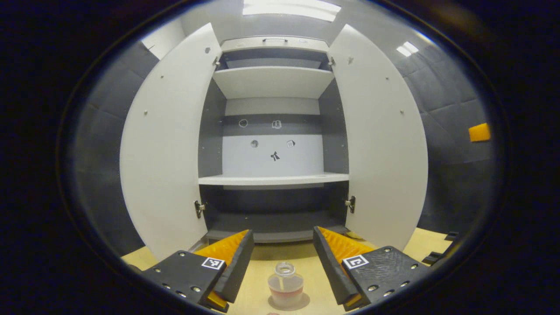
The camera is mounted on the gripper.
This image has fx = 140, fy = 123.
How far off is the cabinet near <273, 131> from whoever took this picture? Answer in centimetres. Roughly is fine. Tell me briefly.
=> The cabinet near <273, 131> appears at a camera distance of 69cm.
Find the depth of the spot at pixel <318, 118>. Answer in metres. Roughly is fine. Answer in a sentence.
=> The distance from the camera to the spot at pixel <318, 118> is 0.72m.
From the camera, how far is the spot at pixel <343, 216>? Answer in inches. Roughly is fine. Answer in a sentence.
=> In camera coordinates, the spot at pixel <343, 216> has a depth of 17in.
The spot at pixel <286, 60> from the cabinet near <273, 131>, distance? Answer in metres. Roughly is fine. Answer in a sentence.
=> The spot at pixel <286, 60> and the cabinet near <273, 131> sit about 0.44m from each other.
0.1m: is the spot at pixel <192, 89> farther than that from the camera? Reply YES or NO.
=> YES
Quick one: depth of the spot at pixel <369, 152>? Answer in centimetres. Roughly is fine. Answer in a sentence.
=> In camera coordinates, the spot at pixel <369, 152> has a depth of 31cm.
